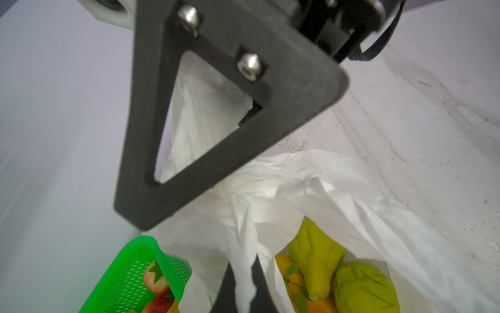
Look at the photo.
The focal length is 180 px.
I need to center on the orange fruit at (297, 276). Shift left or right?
right
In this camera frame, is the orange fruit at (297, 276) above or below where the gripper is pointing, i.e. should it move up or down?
down
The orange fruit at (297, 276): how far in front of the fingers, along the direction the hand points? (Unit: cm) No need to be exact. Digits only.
7
